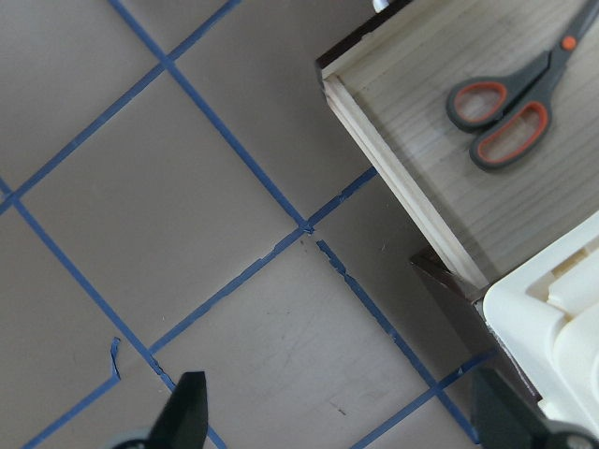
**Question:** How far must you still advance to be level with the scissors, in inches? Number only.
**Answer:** 8.0

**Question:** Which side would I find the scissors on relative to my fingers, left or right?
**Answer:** right

